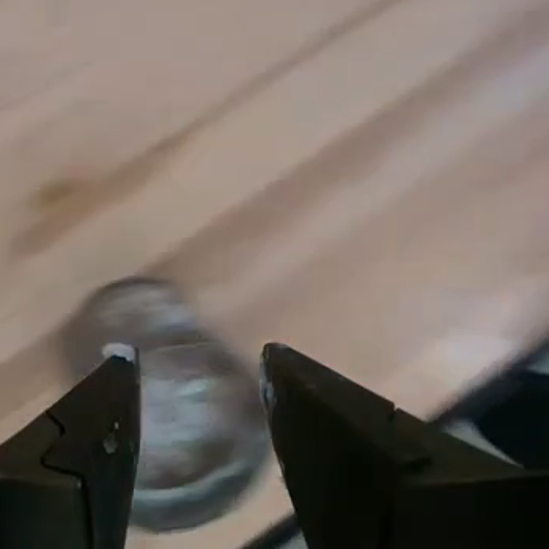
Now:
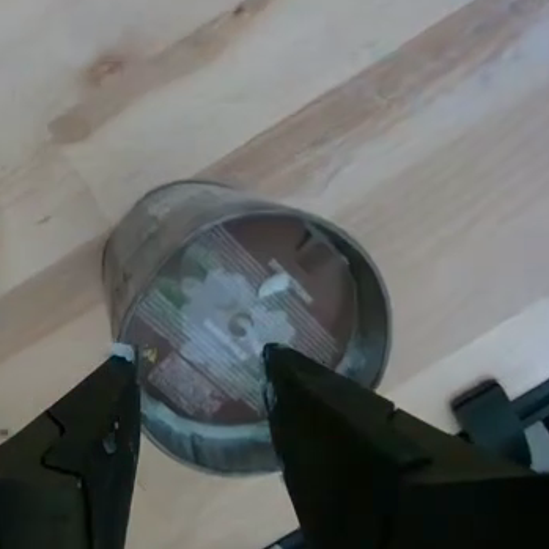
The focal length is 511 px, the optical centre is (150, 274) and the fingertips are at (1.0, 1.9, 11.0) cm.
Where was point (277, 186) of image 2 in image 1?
[204, 276]
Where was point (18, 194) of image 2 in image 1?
out of view
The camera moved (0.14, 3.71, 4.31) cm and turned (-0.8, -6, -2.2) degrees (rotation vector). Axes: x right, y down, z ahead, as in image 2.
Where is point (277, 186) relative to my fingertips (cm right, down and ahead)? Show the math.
In image 1: (204, 276)
Lens distortion: small
Corrected for the turn = (204, 276) rotated by (0.8, 6, 2.2) degrees = (259, 272)
Shift in y = 272 - 186 = 86 px
Pixels from centre = 272 - 274 = -2 px
Depth = (focal length · move down - pixels from centre · move ahead) / shift = (511 · 3.71 - (-2) · 4.31) / 86 = (1895.81 - (-8.62)) / 86 = 1904.43 / 86 = 22.1 cm
Right of the camera = (x - centre x) · depth / focal length = (277 - 150) · 22.1 / 511 = 5.5 cm
Down from the camera = (y - centre y) · depth / focal length = (186 - 274) · 22.1 / 511 = -3.8 cm
Offset = (right, down, depth) - fingertips = (5.5, -3.8, 22.1) - (1.0, 1.9, 11.0) = (4.5, -5.7, 11.1) cm
Is that point where the fingertips would close? no
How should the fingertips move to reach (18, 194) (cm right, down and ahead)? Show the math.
In image 1: out of view, so can't triangulate
Depth by eye ≈ 21.0 cm
Right of the camera = (x - centre x) · depth / focal length = (18 - 150) · 21.0 / 511 = -5.4 cm
Down from the camera = (y - centre y) · depth / focal length = (194 - 274) · 21.0 / 511 = -3.3 cm
Offset = (right, down, depth) - fingertips = (-5.4, -3.3, 21.0) - (1.0, 1.9, 11.0) = (-6.4, -5.2, 10.0) cm
Is that point where the fingertips would close? no
